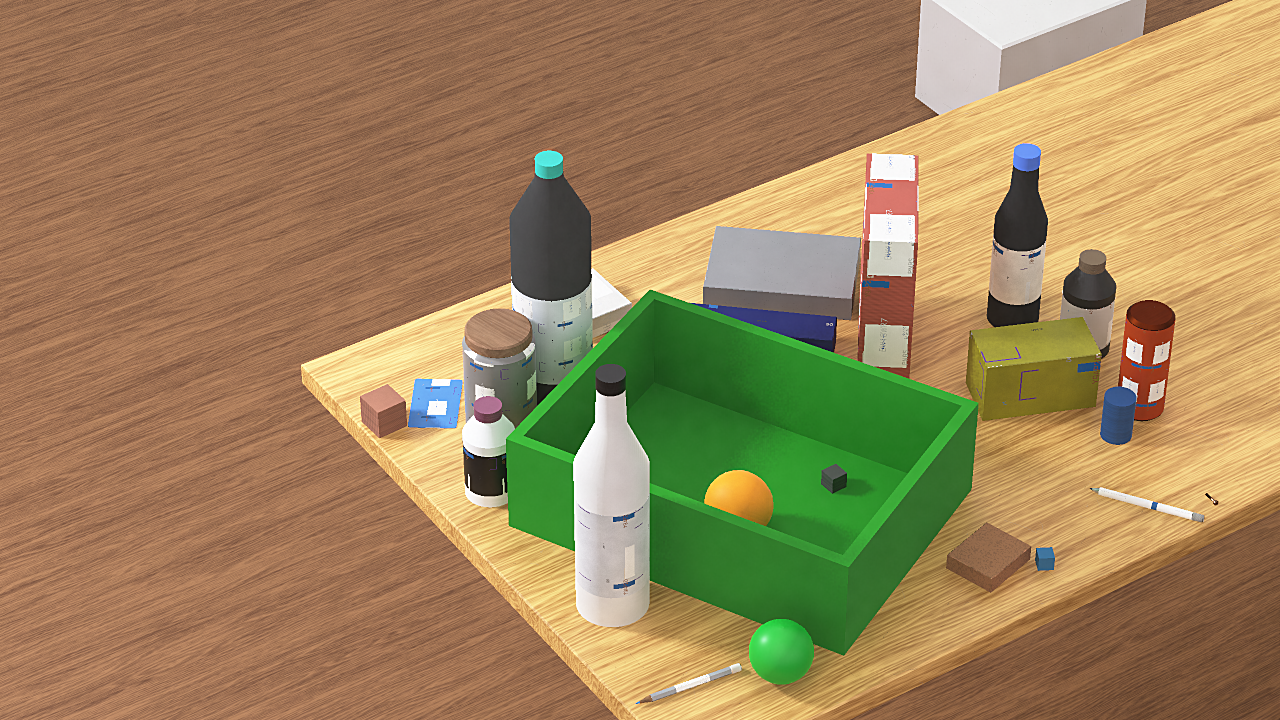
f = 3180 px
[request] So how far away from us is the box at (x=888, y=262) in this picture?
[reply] about 3.46 m
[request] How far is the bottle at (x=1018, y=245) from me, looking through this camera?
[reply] about 3.57 m
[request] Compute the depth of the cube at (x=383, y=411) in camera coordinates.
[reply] about 3.48 m
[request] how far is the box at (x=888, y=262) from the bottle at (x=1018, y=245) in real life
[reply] about 0.20 m
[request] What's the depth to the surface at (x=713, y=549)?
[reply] about 3.24 m
